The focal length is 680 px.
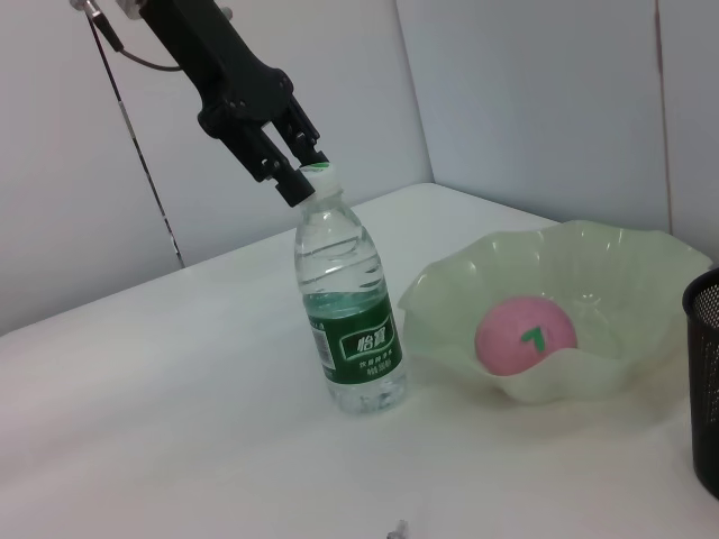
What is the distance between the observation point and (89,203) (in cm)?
82.7

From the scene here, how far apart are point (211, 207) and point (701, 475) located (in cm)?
67.7

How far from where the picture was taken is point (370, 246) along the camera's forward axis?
462 mm

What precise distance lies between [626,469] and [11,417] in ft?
1.68

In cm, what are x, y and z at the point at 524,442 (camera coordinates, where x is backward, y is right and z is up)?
(-42.6, 9.8, -10.7)

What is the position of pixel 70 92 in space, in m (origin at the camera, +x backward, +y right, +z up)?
(-0.782, -0.338, 0.204)

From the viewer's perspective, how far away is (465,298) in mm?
554

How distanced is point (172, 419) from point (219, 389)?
0.150 ft

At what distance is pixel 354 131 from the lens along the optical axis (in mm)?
925

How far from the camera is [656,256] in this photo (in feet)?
1.69

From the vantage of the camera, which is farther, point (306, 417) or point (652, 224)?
point (652, 224)

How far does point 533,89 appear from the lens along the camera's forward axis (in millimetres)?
713

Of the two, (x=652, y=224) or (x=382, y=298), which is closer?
(x=382, y=298)

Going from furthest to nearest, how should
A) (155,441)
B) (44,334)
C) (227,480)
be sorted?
(44,334), (155,441), (227,480)

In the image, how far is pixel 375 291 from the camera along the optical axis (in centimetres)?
45.8

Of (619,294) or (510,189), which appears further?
(510,189)

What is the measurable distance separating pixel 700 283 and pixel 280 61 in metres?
0.64

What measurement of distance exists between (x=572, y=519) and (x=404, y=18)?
69.3cm

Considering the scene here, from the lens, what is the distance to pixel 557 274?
56.6 cm

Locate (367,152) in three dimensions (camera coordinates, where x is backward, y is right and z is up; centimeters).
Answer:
(-94.2, 0.1, 16.6)

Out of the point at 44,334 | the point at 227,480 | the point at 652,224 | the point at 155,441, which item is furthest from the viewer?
the point at 44,334

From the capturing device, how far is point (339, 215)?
0.45 m

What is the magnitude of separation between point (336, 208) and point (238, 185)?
474 mm
